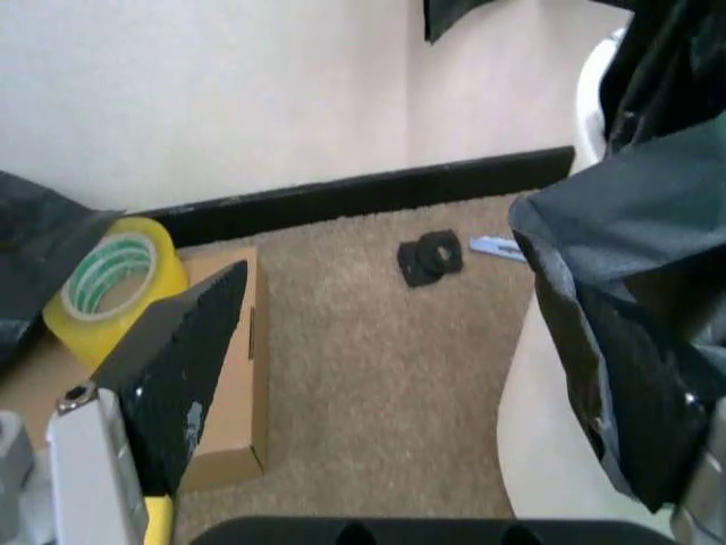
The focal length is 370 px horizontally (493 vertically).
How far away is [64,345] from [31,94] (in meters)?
0.206

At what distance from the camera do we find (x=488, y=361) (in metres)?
0.419

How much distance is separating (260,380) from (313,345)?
0.253 feet

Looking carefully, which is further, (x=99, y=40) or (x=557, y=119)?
(x=557, y=119)

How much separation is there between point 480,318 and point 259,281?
0.270m

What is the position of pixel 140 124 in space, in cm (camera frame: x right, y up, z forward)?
(-26.3, 13.5, 43.0)

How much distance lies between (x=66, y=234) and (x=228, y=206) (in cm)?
18.9

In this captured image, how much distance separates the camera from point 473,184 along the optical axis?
1.816ft

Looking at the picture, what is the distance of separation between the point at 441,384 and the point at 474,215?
22.5 centimetres

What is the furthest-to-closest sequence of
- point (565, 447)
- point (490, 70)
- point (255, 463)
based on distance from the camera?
1. point (490, 70)
2. point (255, 463)
3. point (565, 447)

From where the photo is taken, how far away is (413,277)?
48.3 centimetres

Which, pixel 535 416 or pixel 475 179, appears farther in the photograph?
pixel 475 179

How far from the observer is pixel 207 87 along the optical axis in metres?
0.417

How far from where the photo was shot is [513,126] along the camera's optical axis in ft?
1.691

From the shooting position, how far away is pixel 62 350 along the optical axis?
1.262 feet

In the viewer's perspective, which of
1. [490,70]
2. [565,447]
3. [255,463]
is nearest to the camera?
[565,447]

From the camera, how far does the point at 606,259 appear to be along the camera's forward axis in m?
0.108

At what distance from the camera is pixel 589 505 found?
224mm

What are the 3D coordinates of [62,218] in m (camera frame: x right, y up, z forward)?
(-0.352, 0.051, 0.426)

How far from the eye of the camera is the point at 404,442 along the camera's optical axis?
37.7 cm

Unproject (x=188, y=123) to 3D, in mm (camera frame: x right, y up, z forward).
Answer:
(-209, 138, 440)

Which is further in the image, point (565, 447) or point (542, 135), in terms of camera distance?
point (542, 135)

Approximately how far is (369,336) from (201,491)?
0.215m
